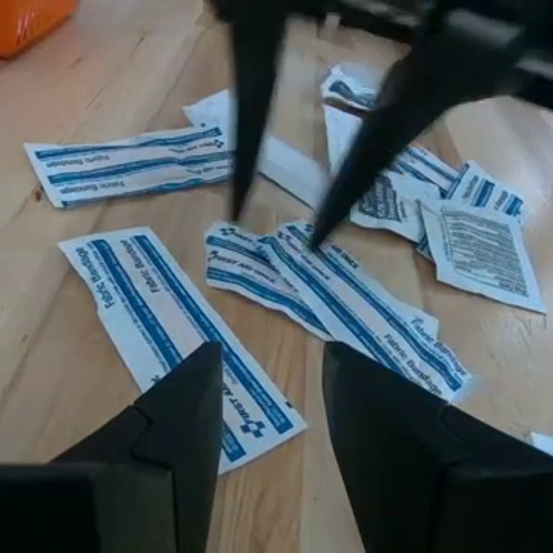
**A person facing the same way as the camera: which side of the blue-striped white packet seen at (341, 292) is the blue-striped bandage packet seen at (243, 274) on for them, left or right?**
Left.

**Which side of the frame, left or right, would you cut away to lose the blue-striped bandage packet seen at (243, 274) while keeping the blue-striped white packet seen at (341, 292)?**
Left.

